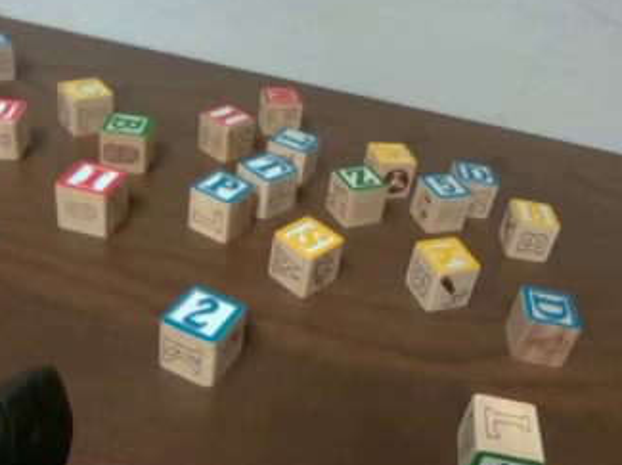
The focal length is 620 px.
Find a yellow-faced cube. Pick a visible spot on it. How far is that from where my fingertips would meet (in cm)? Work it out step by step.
Where the fingertips would meet: at (371, 420), depth ≈ 9.5 cm
Yellow-faced cube: at (444, 268), depth ≈ 35.8 cm
Ahead = object depth - fingertip depth = 35.8 - 9.5 = 26.3 cm
Right of the fingertips ≈ 4.2 cm
Down from the fingertips ≈ 0.9 cm
Straight-line distance = √(ahead² + right² + down²) = √(26.3² + 4.2² + 0.9²) = 26.6 cm
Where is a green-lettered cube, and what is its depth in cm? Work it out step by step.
Location: (500, 452)
Edge pixels: (458, 440), (545, 456)
Size in pixels = √((545 - 458)² + (456 - 440)²) = 88 px
Actual size ≈ 3.8 cm
Depth = focal length × actual size / size in pixels = 620 × 3.8 / 88 = 26.8 cm
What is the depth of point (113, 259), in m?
0.352
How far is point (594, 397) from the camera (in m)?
0.340
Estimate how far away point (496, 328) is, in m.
0.370
